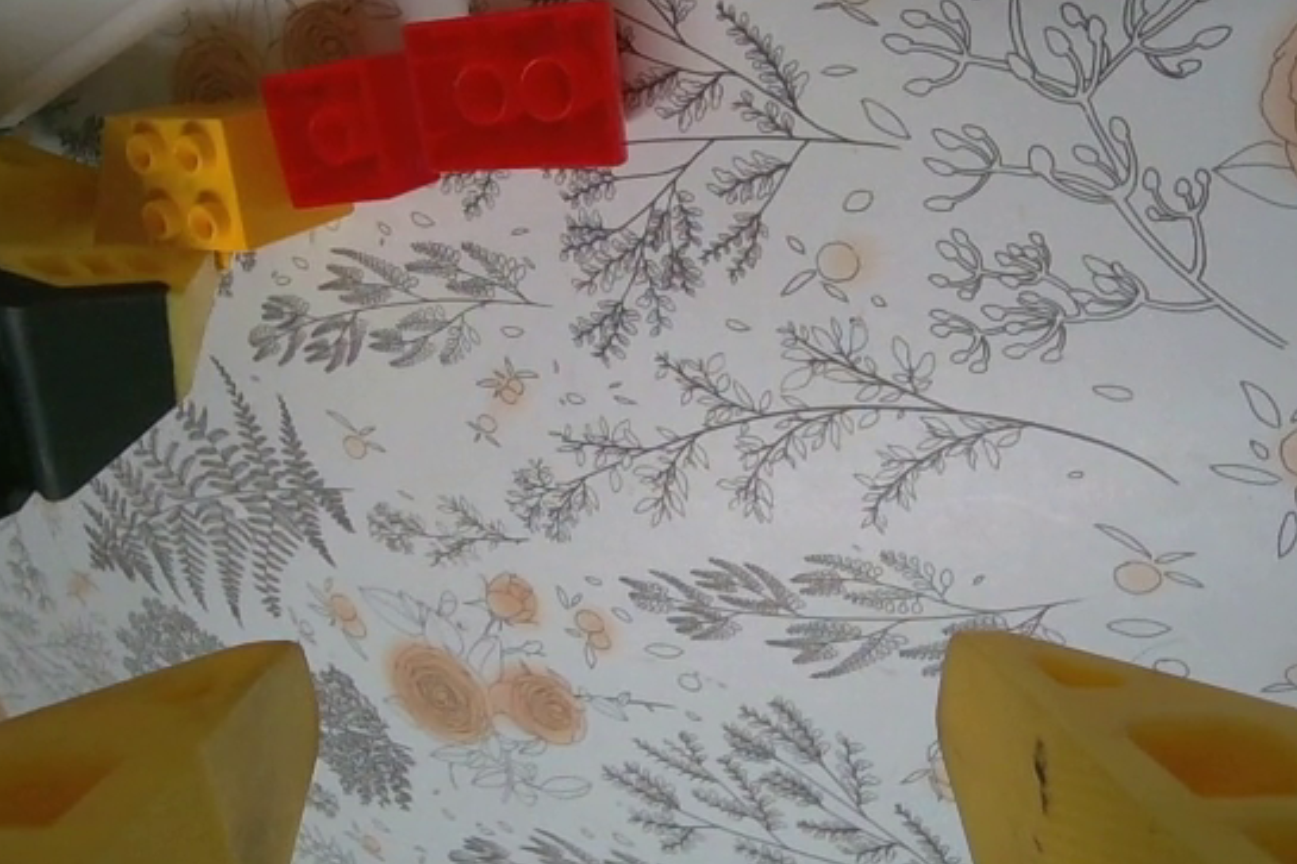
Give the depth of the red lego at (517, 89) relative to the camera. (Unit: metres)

Estimated at 0.191 m.

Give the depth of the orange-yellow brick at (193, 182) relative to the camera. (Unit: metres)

Estimated at 0.218 m.

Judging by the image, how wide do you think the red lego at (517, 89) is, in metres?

It measures about 0.031 m.

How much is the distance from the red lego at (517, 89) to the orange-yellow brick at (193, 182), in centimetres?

Around 8.5 cm, point to point.

